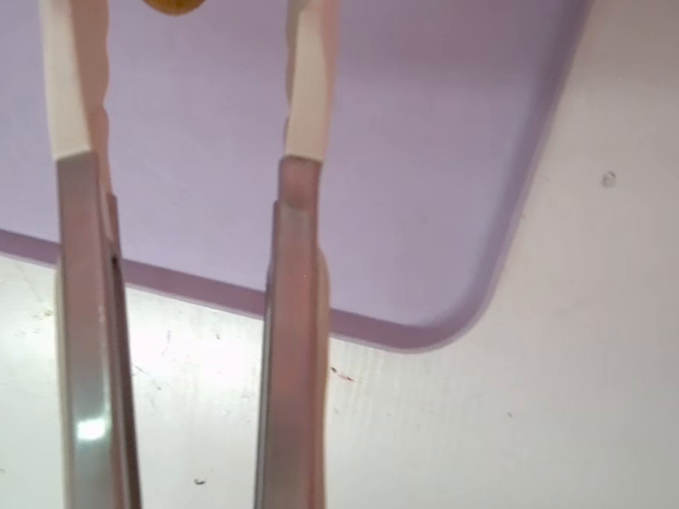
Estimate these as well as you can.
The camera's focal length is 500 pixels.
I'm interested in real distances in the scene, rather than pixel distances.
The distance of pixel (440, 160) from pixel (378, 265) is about 5.2 centimetres.
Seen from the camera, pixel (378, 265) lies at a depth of 25.5 centimetres.
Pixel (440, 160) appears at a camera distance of 24.6 centimetres.
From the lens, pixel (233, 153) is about 23.7 centimetres away.
